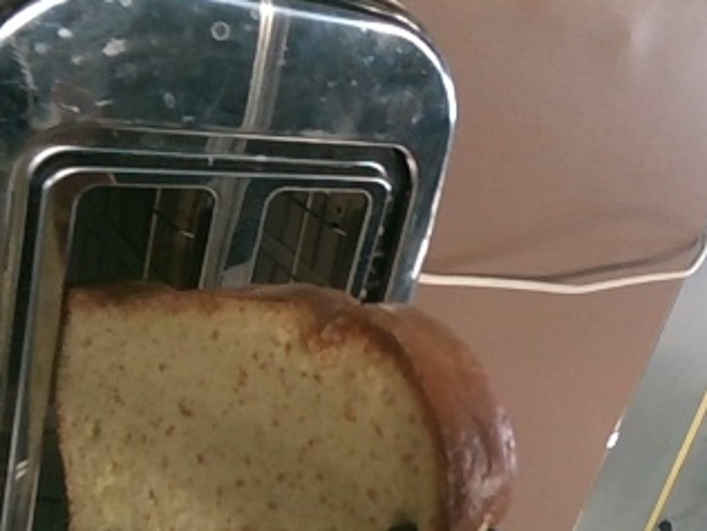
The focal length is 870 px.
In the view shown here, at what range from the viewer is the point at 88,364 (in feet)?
0.736

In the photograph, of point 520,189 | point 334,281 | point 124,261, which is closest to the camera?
point 124,261

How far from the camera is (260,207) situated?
0.822ft

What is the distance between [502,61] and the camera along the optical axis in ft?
1.737

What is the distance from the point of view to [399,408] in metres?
0.154

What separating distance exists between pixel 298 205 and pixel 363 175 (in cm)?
2.1

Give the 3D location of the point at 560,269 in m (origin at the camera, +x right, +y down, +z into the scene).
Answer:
(0.162, 0.004, 0.663)

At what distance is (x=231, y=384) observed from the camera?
0.185m

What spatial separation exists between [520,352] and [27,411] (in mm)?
493

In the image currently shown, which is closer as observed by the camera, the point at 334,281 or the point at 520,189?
the point at 334,281

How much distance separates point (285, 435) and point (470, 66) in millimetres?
385

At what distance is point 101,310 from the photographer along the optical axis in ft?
0.730

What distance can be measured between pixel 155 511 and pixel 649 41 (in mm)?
520

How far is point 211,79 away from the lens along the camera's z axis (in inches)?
8.77

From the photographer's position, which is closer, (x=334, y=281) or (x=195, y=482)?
(x=195, y=482)

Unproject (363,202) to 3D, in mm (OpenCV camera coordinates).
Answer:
(4, -20, 274)

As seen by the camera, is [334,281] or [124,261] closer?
[124,261]

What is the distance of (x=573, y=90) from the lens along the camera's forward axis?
57.8cm

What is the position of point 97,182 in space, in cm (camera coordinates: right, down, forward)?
(-6.0, -2.0, 22.0)

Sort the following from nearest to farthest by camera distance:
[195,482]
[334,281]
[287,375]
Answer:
[287,375]
[195,482]
[334,281]

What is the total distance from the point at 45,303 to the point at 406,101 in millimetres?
113

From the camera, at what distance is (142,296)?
212 millimetres

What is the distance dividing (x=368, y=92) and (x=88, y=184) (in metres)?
0.080
